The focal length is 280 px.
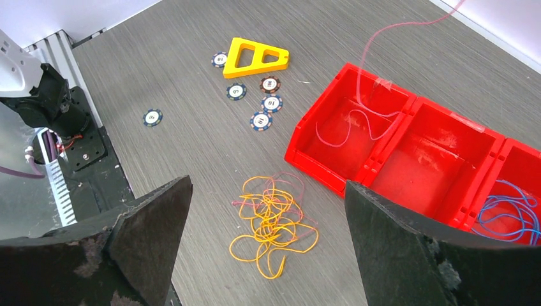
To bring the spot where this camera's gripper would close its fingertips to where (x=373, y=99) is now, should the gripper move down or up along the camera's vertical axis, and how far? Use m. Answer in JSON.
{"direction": "up", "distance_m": 0.106}

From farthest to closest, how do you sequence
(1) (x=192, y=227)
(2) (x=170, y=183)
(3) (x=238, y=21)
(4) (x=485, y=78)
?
(3) (x=238, y=21)
(4) (x=485, y=78)
(1) (x=192, y=227)
(2) (x=170, y=183)

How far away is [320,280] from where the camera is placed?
39.3 cm

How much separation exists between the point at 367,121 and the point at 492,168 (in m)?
0.190

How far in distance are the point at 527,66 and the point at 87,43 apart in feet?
3.026

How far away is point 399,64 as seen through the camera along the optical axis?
0.521 metres

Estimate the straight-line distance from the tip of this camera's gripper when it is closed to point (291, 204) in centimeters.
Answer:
30.1

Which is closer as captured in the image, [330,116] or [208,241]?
[208,241]

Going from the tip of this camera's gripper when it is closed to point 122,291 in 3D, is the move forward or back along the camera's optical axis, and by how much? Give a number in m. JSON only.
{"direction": "back", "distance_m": 0.066}

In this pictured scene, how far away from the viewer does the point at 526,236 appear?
1.238ft

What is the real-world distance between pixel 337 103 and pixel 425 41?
0.232m

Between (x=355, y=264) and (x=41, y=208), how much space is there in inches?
21.56

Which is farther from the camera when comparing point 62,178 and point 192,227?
point 62,178

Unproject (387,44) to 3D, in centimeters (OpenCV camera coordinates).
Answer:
(22.8, -21.6, 54.2)

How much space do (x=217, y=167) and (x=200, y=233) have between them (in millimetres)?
113

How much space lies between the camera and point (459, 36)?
1.735ft

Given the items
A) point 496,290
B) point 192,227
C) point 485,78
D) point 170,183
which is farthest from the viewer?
point 485,78

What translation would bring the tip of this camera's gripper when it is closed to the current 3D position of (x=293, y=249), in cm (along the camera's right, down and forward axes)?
(3.6, 12.7, 26.5)

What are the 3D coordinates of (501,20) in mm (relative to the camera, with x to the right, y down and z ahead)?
(429, -250, 511)

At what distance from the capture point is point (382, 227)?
0.099 m

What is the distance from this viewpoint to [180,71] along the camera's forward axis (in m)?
0.583

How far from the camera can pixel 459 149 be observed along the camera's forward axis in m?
0.419

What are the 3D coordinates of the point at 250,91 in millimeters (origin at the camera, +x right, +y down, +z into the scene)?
(-42, -122, 539)

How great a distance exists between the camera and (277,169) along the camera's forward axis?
46.8 centimetres

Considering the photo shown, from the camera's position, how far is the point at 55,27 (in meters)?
0.676

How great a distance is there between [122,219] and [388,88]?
0.413 metres
